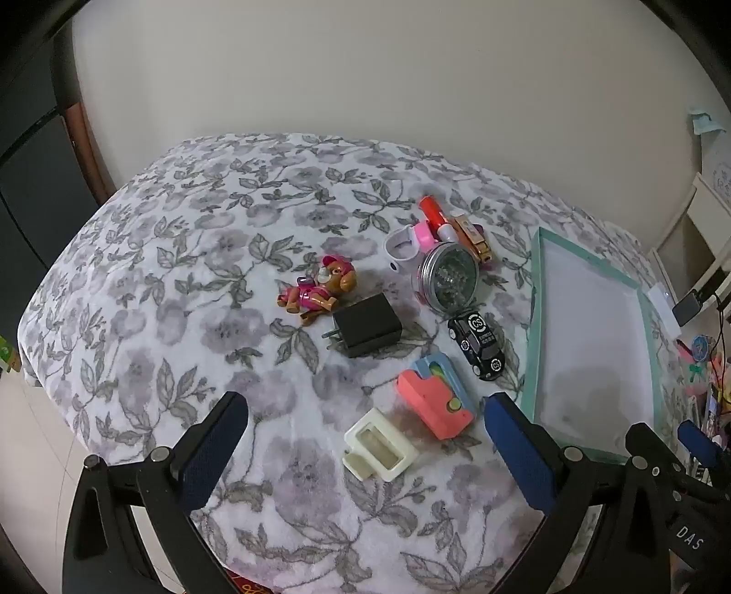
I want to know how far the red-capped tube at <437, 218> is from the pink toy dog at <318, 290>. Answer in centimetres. Roughly 15.3 centimetres.
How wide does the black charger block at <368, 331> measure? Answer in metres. Roughly 0.052 metres.
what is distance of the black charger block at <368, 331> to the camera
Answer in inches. Roughly 9.1 inches.
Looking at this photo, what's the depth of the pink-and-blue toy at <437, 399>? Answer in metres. Roughly 0.208 metres.
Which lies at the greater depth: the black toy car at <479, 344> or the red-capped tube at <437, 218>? The red-capped tube.
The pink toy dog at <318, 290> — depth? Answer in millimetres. Roughly 255 millimetres.
